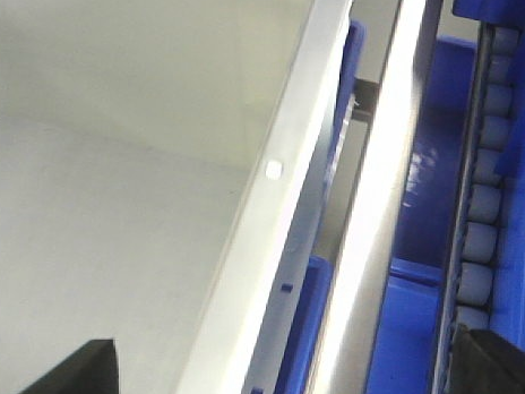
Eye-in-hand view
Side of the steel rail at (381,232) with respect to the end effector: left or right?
right
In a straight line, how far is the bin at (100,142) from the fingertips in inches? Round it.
14 inches
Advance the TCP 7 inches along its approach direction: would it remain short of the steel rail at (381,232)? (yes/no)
yes
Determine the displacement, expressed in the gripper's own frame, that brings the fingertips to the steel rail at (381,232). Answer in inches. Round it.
3 inches right; 3 inches down; 11 inches forward
